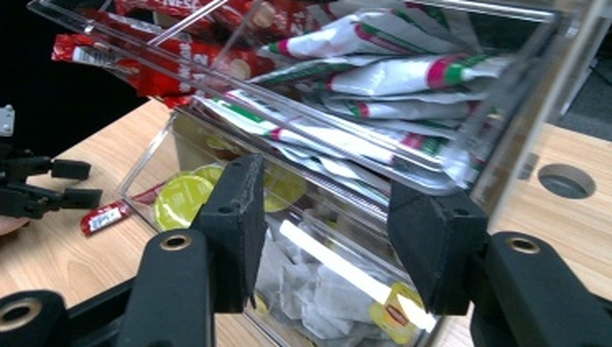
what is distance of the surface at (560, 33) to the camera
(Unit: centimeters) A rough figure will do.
11 centimeters

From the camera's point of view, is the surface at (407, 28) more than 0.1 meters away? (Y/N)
Y

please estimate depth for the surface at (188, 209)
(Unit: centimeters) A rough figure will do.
28 centimeters

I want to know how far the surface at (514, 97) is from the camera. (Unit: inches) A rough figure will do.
5 inches

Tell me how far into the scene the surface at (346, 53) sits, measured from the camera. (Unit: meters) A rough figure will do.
0.16 meters

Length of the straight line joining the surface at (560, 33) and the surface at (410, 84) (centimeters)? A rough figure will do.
5 centimeters

